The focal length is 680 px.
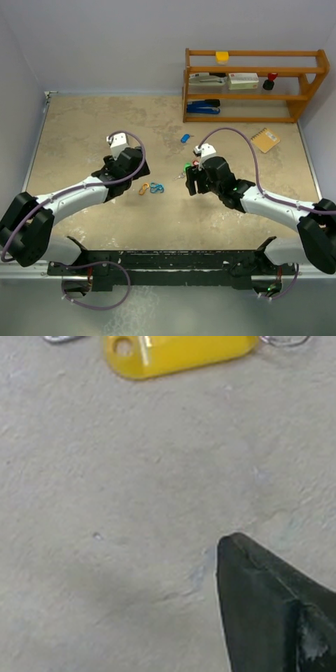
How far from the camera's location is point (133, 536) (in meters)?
0.21

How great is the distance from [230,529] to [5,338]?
0.09m

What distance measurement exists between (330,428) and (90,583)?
0.286ft

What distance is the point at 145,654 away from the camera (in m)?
0.21

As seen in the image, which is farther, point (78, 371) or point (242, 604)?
point (78, 371)

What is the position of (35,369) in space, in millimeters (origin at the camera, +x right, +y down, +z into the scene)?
(-42, -43, 210)

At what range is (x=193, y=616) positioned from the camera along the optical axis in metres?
0.21

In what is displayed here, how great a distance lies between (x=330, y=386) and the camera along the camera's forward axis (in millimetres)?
210

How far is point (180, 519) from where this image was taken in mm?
212

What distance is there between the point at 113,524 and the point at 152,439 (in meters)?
0.03

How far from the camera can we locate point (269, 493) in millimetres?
212

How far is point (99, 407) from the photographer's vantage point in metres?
0.21

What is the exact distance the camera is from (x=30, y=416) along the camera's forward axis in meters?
0.21

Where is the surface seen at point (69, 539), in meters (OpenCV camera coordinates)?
(-0.031, 0.011, 0.212)

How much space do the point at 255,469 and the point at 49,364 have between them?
2.84 inches

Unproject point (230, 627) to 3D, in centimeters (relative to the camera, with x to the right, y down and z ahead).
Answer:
(1.2, 2.5, 14.4)

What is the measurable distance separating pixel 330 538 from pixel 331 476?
0.061 feet

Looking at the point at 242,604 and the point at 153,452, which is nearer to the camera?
the point at 242,604

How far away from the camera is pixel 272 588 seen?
0.370ft
